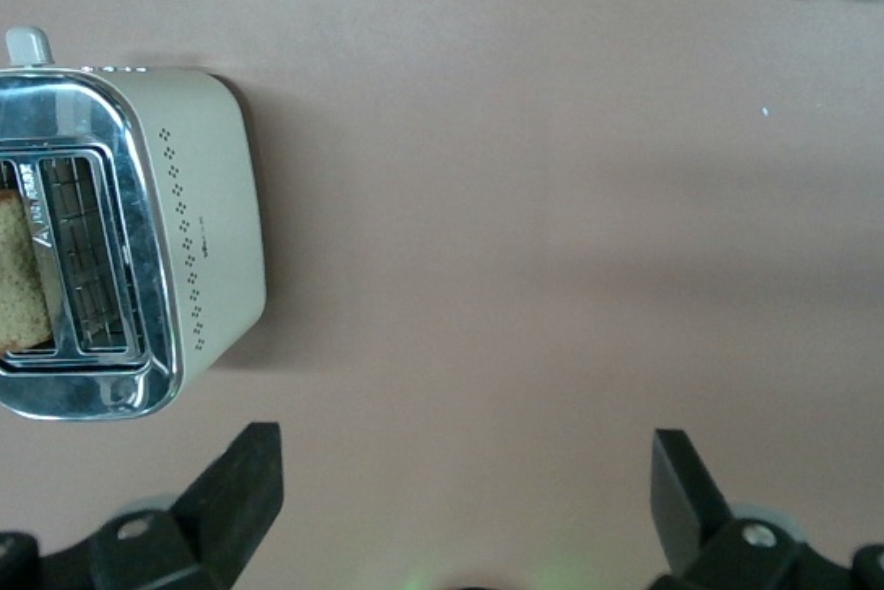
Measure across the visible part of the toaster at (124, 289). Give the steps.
Physical span: about 25.5 cm
Edges: (124, 67), (124, 418)
Apparent span = 418 - 67 = 351 px
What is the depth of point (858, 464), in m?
0.643
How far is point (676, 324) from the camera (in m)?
0.614
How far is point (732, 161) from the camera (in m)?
0.576
